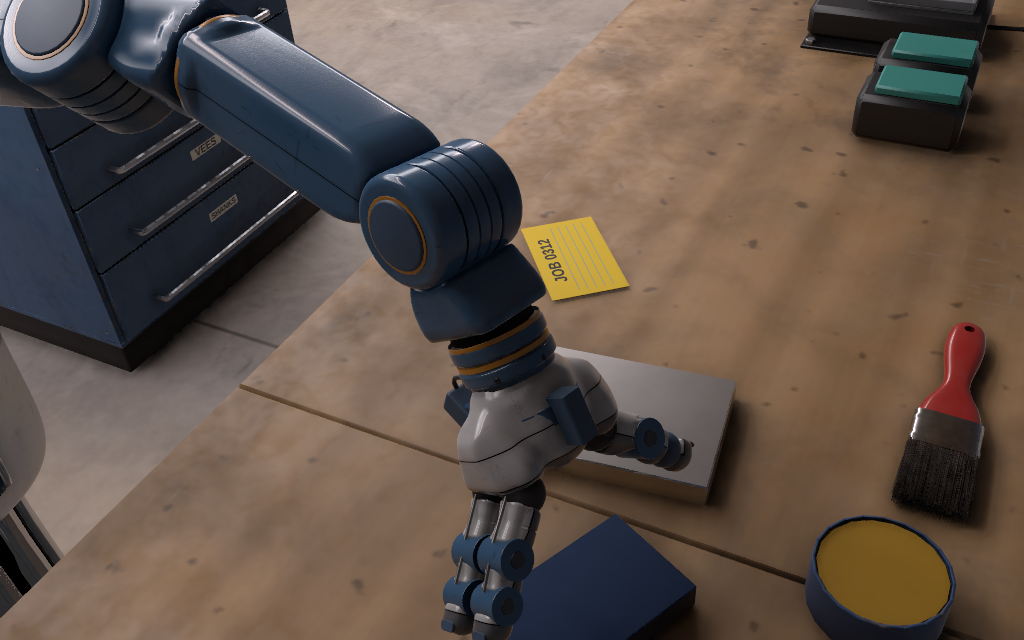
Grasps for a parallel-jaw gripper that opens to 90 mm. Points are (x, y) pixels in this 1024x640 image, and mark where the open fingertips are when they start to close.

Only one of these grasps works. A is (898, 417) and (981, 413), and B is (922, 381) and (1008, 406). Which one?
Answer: A

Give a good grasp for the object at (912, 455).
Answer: [[906, 401], [994, 424]]

